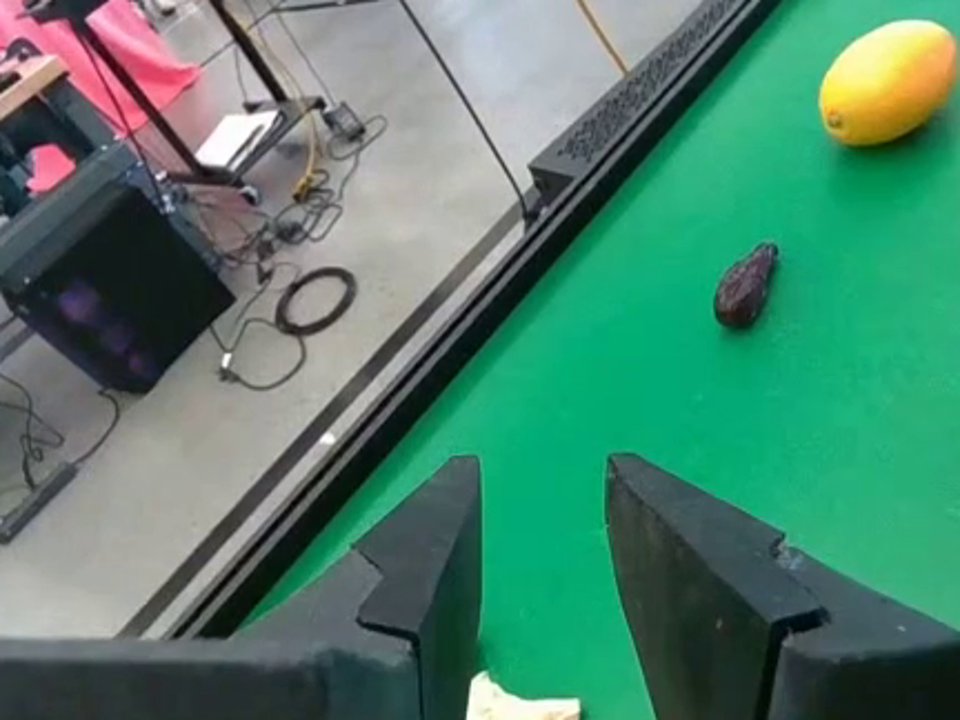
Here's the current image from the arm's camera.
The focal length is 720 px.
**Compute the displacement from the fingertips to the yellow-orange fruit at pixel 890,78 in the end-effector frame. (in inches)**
Looks like 8.2 inches to the right, 2.8 inches up and 12.3 inches forward.

